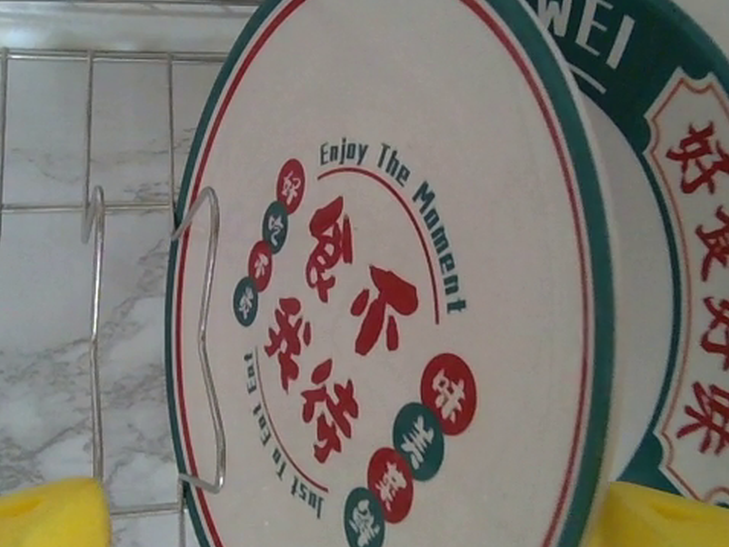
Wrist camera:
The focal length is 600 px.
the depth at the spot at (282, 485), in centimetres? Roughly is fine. around 17 centimetres
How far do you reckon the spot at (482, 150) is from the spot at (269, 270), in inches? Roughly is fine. around 4 inches
